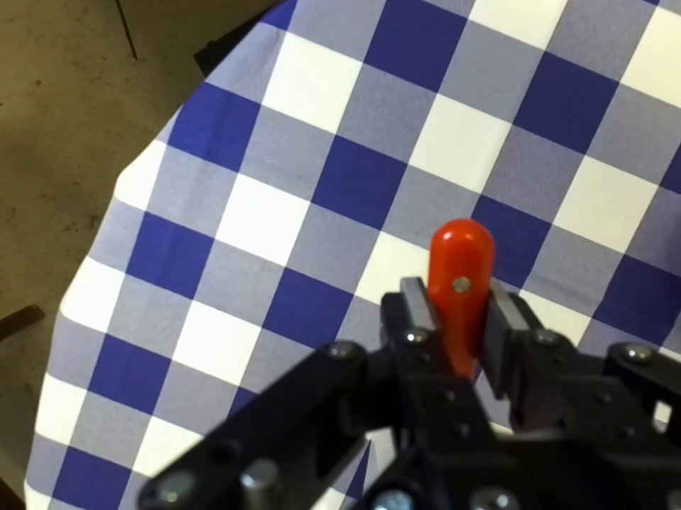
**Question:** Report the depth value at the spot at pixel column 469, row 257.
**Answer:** 15.0 cm.

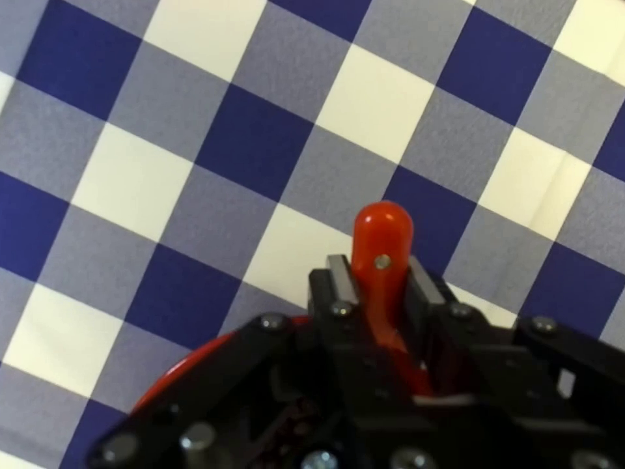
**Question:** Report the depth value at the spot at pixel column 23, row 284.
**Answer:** 21.4 cm.

